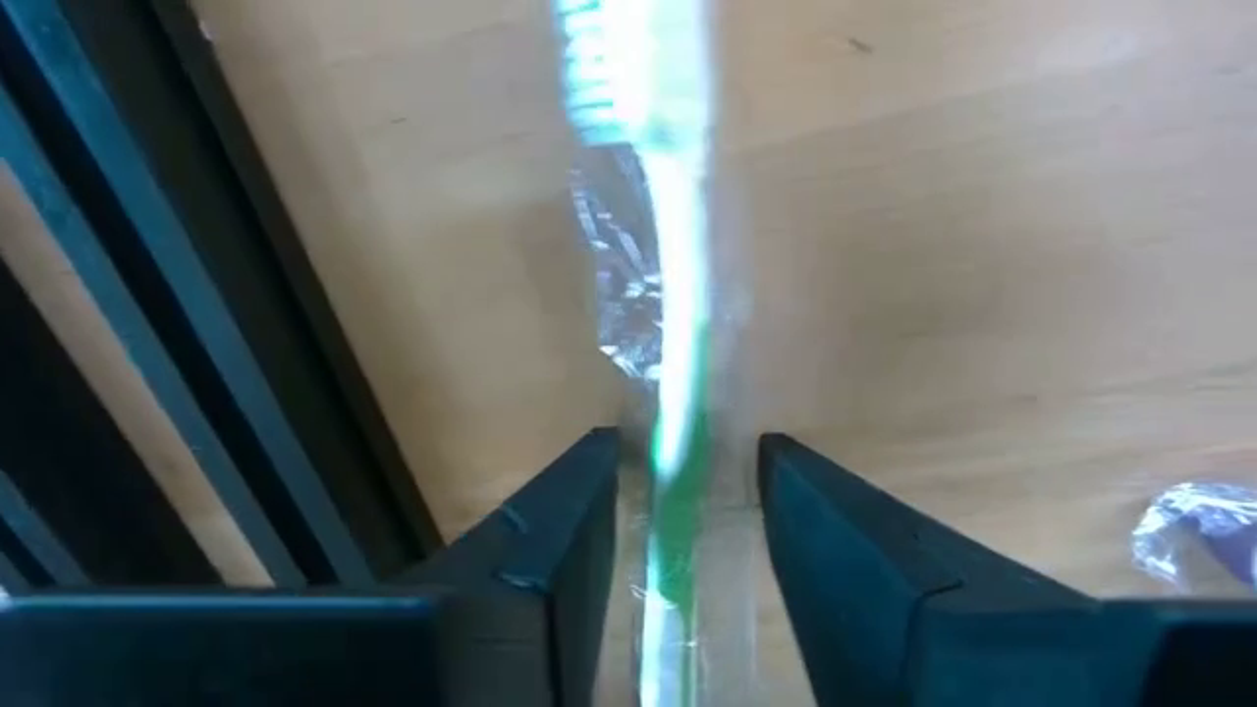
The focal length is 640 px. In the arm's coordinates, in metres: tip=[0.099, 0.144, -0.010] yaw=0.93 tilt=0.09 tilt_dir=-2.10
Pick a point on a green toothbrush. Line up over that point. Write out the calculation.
Green toothbrush: pixel (678, 391)
Spot straight below the gripper: (691, 469)
Offset right in the image ≈ -0.002 m
Offset up in the image ≈ 0.020 m
Image right, in the arm's axes = (cos(yaw), sin(yaw)) = (cos(0.93), sin(0.93)) = (0.598, 0.802)
Image up, in the arm's axes = (-sin(yaw), cos(yaw)) = (-0.802, 0.598)
Move = offset right * image right + offset up * image up = -0.002 * (0.598, 0.802) + 0.020 * (-0.802, 0.598) = (-0.017, 0.010) m
Goal = tip + move = (0.099, 0.144) + (-0.017, 0.010) = (0.082, 0.154) m
Length of the move = sqrt((-0.017)^2 + 0.010^2) = 0.01972 m
Lined up to begin with (within 0.02 m)? 0.01972 < 0.02, so yes
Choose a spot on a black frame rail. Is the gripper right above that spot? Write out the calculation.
Black frame rail: pixel (217, 295)
Spot straight below the gripper: (691, 469)
Offset right in the image ≈ -0.062 m
Offset up in the image ≈ 0.036 m
Image right, in the arm's axes = (cos(yaw), sin(yaw)) = (cos(0.93), sin(0.93)) = (0.598, 0.802)
Image up, in the arm's axes = (-sin(yaw), cos(yaw)) = (-0.802, 0.598)
Move = offset right * image right + offset up * image up = -0.062 * (0.598, 0.802) + 0.036 * (-0.802, 0.598) = (-0.066, -0.028) m
Goal = tip + move = (0.099, 0.144) + (-0.066, -0.028) = (0.033, 0.116) m
Length of the move = sqrt((-0.066)^2 + (-0.028)^2) = 0.072 m
Lined up (within 0.02 m)? 0.072 >= 0.02, so no
